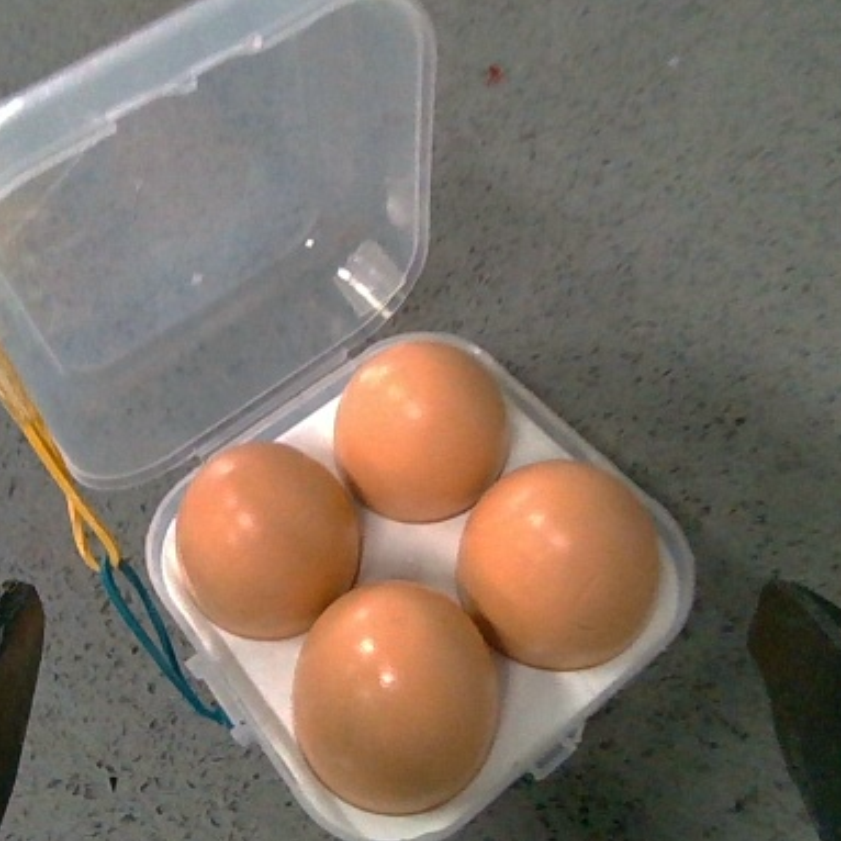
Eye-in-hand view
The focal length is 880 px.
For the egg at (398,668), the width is 0.04 metres.
